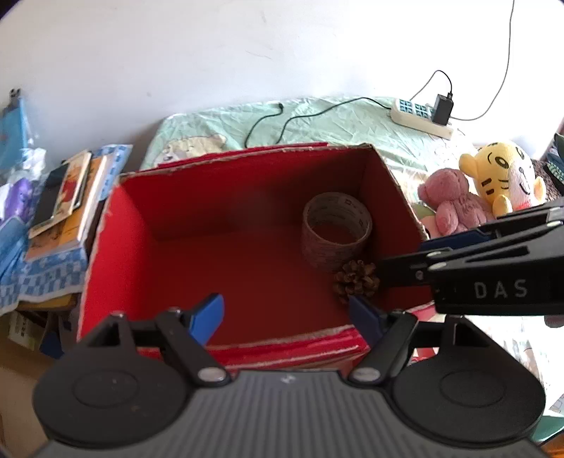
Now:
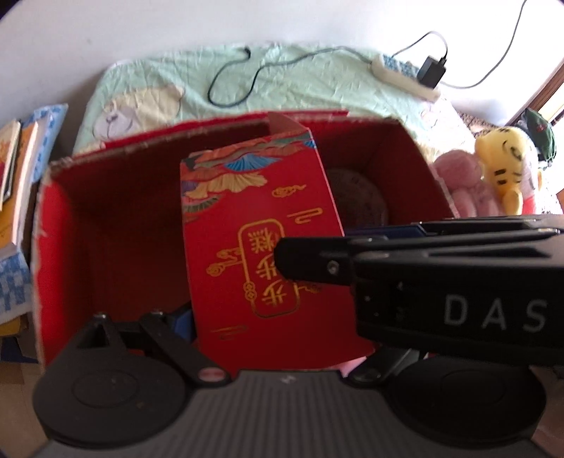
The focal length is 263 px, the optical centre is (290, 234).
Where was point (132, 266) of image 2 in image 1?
[170, 262]
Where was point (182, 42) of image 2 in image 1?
[226, 99]
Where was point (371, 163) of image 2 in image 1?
[361, 186]
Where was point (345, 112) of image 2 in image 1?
[325, 143]
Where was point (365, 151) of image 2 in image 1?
[352, 176]
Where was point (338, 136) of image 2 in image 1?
[323, 163]
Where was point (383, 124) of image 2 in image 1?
[358, 150]
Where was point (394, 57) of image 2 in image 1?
[410, 101]
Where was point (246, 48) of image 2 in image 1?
[279, 104]
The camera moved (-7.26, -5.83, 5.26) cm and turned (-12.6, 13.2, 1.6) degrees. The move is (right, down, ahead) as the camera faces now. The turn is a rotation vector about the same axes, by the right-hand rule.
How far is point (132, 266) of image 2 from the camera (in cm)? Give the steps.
In image 1: (170, 262)
Lens distortion: too large to triangulate
Depth ≈ 23.5 cm
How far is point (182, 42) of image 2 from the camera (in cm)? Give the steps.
In image 1: (226, 99)
Lens distortion: too large to triangulate
Depth ≈ 39.4 cm
